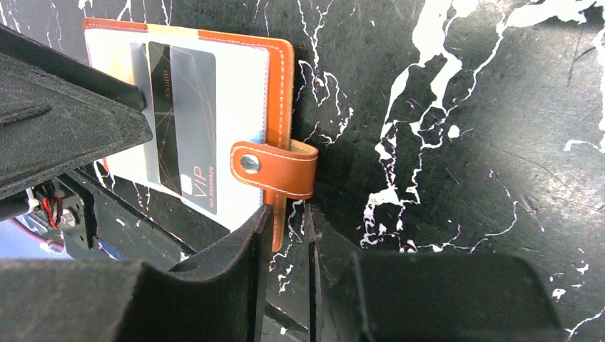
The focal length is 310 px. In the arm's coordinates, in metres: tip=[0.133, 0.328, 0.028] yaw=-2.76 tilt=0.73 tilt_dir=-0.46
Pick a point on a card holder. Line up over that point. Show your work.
Card holder: pixel (267, 163)
Going straight down, the gripper lands at: (287, 209)
Error right in the picture ≈ -0.004 m
Error up in the picture ≈ 0.025 m
Picture right, in the arm's axes = (cos(yaw), sin(yaw)) = (cos(-2.76), sin(-2.76)) = (-0.928, -0.372)
Picture up, in the arm's axes = (-sin(yaw), cos(yaw)) = (0.372, -0.928)
Move = error right · picture right + error up · picture up = -0.004 · (-0.928, -0.372) + 0.025 · (0.372, -0.928) = (0.013, -0.022) m
Goal = tip + move = (0.133, 0.328) + (0.013, -0.022) = (0.146, 0.306) m
Length of the move = √(0.013² + (-0.022)²) = 0.026 m
Lined up before moving (within 0.02 m)? 0.026 ≥ 0.02, so no
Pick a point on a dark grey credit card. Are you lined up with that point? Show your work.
Dark grey credit card: pixel (192, 63)
Going straight down, the gripper lands at: (287, 209)
Error right in the picture ≈ -0.051 m
Error up in the picture ≈ 0.067 m
Picture right, in the arm's axes = (cos(yaw), sin(yaw)) = (cos(-2.76), sin(-2.76)) = (-0.928, -0.372)
Picture up, in the arm's axes = (-sin(yaw), cos(yaw)) = (0.372, -0.928)
Move = error right · picture right + error up · picture up = -0.051 · (-0.928, -0.372) + 0.067 · (0.372, -0.928) = (0.072, -0.043) m
Goal = tip + move = (0.133, 0.328) + (0.072, -0.043) = (0.205, 0.285) m
Length of the move = √(0.072² + (-0.043)²) = 0.084 m
Lined up (within 0.02 m)? 0.084 ≥ 0.02, so no
